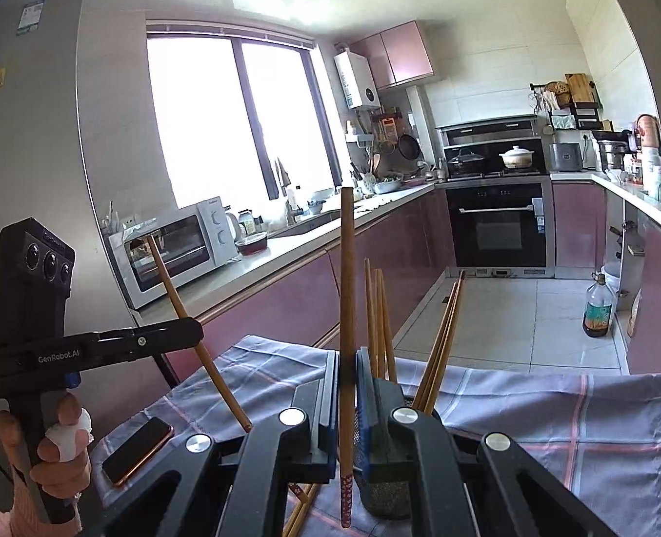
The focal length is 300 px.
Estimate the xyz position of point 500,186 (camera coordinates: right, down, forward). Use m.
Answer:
(1.221, -0.615, 1.871)

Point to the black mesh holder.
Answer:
[387,500]

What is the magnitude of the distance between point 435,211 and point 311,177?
100.7 cm

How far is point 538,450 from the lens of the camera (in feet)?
0.689

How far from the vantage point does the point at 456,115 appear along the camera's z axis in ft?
7.609

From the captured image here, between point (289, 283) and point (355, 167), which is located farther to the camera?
point (355, 167)

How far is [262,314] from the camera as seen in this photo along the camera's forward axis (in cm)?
92.9

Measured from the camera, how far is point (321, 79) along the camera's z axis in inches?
84.75

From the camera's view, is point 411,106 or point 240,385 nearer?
point 240,385

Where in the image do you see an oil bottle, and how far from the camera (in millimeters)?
(598, 309), 1091 millimeters

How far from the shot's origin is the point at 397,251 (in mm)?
1712

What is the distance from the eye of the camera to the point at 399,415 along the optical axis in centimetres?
7.5

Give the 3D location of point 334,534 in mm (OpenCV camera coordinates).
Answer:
(0, 252, 201)

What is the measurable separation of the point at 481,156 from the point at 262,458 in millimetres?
2515

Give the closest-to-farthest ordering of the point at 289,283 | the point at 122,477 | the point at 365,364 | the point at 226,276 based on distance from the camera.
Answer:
the point at 365,364 < the point at 122,477 < the point at 226,276 < the point at 289,283

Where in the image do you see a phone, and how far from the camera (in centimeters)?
(137, 451), 33.9 centimeters

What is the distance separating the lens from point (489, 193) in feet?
6.364

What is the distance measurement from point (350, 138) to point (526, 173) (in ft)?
4.575

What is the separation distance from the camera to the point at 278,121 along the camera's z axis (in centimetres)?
193.9

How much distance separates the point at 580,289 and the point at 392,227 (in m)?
1.464
